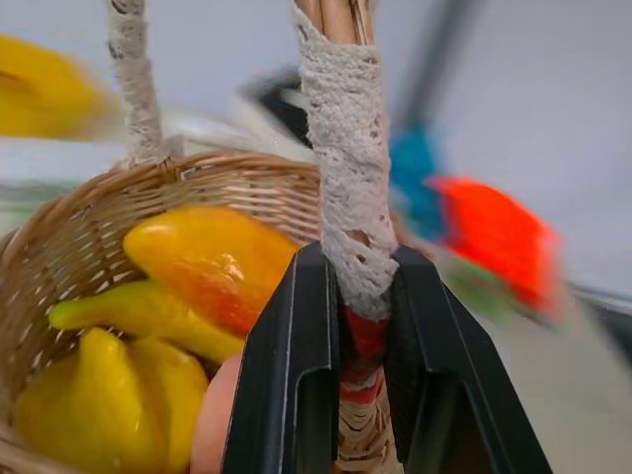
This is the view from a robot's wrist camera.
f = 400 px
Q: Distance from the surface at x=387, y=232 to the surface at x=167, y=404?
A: About 15.1 centimeters, straight-line.
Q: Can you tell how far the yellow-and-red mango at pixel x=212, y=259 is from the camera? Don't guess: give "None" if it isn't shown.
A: 18.7 centimeters or so.
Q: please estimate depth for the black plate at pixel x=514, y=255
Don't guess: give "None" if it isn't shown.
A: None
